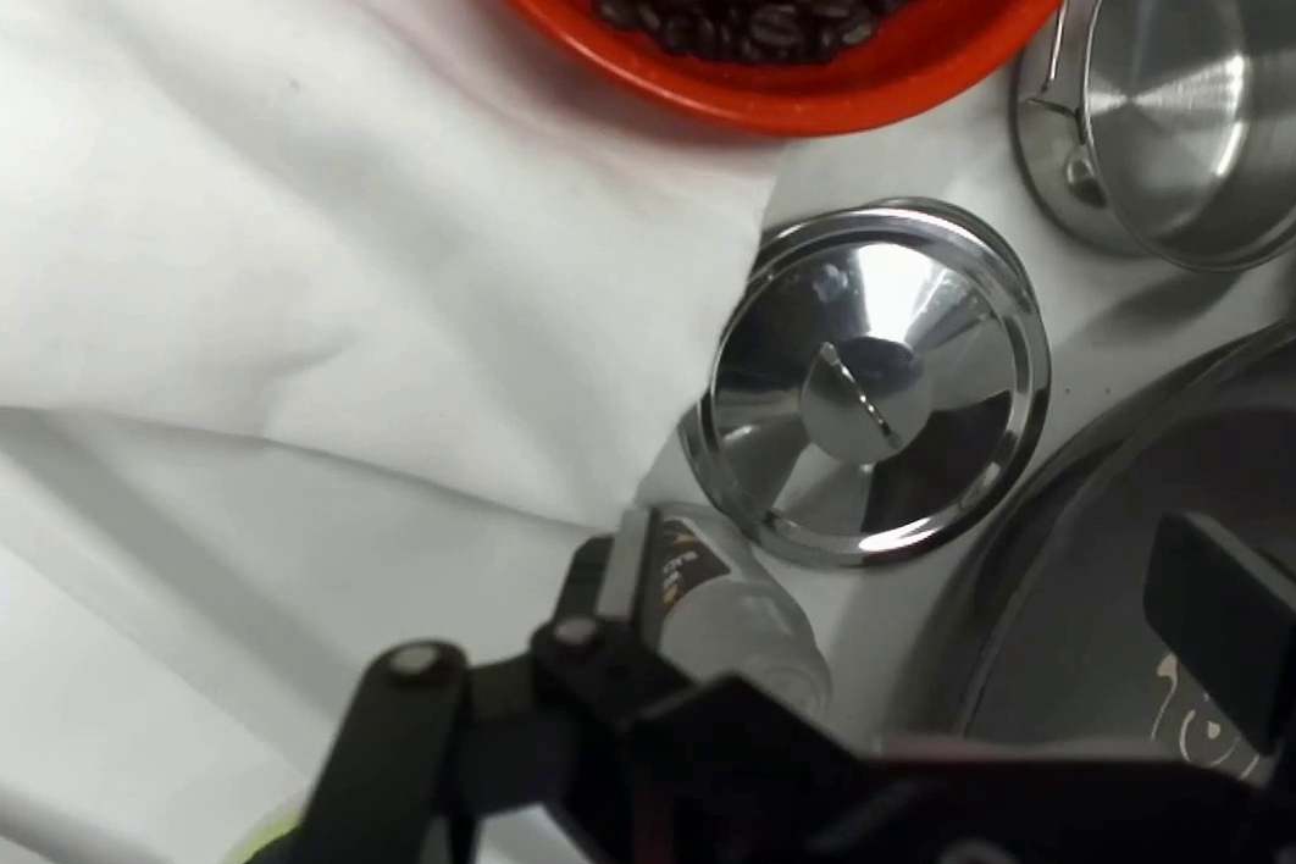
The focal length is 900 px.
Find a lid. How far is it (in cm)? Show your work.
Location: (915, 446)
Edges: (798, 564), (959, 207)
Apparent size = sqrt((959 - 798)^2 + (564 - 207)^2) = 392 px
Real size ≈ 11.2 cm
Depth = focal length * real size / apparent size = 900 * 11.2 / 392 = 25.7 cm
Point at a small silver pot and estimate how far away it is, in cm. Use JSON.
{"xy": [1227, 123], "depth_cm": 27.6}
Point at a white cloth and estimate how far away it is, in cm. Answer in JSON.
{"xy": [319, 245], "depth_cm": 17.0}
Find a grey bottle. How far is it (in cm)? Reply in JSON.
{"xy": [732, 609], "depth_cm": 18.8}
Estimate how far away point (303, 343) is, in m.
0.178
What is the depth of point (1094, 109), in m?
0.262
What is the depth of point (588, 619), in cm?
11.8
